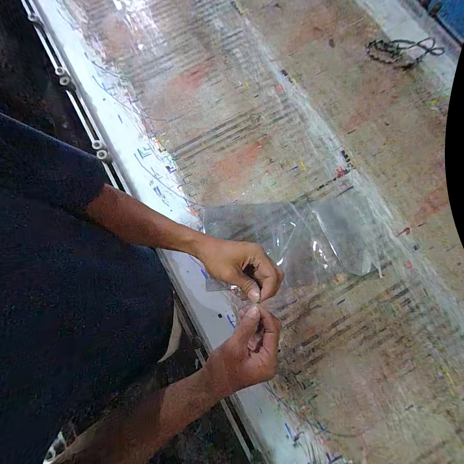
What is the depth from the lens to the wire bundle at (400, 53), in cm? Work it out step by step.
Edges: (366, 53), (445, 51)
Real size parallel to the image plane ~ 26.5 cm
Size in the image = sqrt((445 - 366)**2 + (53 - 51)**2) = 79 px
Focal length ~ 210 px
Distance = focal length * real size / size in the image = 210 * 26.5 / 79 = 70.4 cm
